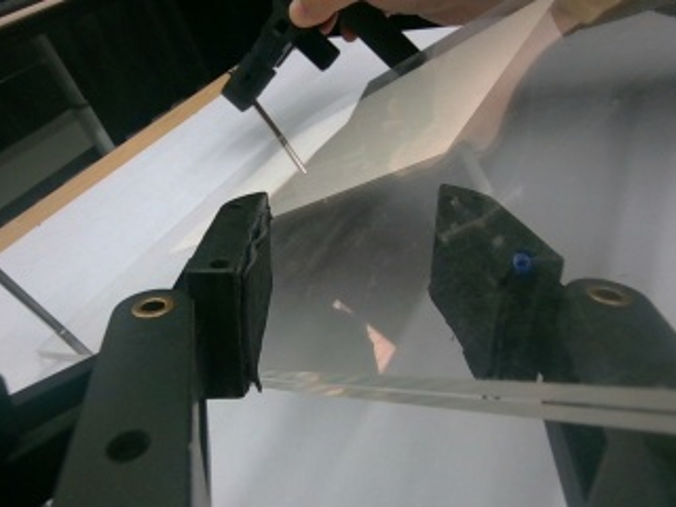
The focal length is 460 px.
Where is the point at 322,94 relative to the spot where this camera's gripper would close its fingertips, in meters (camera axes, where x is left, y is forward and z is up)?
(0.018, 0.345, 0.153)

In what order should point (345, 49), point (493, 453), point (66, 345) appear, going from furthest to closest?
1. point (345, 49)
2. point (66, 345)
3. point (493, 453)

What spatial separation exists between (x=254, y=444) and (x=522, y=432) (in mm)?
101

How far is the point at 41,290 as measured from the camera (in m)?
0.306

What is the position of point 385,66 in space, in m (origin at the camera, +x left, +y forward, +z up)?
(-0.048, 0.465, 0.189)

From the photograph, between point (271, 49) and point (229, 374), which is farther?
point (271, 49)

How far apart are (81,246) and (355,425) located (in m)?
0.265

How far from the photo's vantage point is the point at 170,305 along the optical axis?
77 millimetres

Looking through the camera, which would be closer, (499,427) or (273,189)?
(499,427)

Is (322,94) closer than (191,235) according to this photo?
No

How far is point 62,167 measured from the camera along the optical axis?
1776mm

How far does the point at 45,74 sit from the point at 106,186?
165.1 cm

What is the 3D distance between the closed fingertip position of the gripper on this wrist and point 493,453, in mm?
104

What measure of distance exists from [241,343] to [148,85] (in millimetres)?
2429

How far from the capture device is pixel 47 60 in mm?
1638

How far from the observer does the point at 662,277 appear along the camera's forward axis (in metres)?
0.201

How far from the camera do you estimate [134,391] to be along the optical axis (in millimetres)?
59

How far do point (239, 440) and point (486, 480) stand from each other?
95mm

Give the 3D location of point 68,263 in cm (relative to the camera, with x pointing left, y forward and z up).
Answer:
(19.4, 32.4, -0.7)

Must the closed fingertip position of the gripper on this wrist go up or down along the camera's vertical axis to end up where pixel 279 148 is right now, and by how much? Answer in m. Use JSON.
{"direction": "up", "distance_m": 0.083}

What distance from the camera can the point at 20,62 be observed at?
159.5cm

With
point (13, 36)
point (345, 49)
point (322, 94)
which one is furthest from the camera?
point (13, 36)

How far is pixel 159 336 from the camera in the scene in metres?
0.070

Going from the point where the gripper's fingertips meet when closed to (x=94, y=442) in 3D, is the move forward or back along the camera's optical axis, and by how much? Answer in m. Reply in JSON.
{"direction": "back", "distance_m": 0.056}

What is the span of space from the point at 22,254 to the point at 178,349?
360 millimetres

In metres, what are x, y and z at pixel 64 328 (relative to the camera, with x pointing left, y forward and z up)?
(0.162, 0.266, -0.044)

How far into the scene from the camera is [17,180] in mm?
1632
